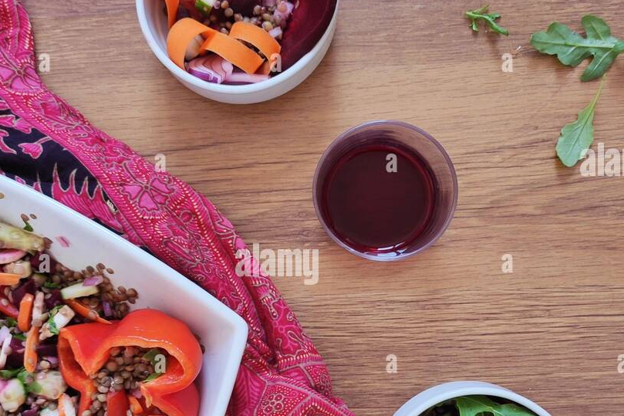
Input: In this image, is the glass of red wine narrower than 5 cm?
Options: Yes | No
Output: No
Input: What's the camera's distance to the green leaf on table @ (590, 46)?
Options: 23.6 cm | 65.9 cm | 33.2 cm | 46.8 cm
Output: 46.8 cm
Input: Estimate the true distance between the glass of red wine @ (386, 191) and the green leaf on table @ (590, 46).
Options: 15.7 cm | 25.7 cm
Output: 15.7 cm
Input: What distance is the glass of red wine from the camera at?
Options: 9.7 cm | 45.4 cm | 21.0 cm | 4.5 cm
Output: 45.4 cm
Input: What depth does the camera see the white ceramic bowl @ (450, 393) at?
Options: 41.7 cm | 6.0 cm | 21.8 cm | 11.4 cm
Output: 41.7 cm
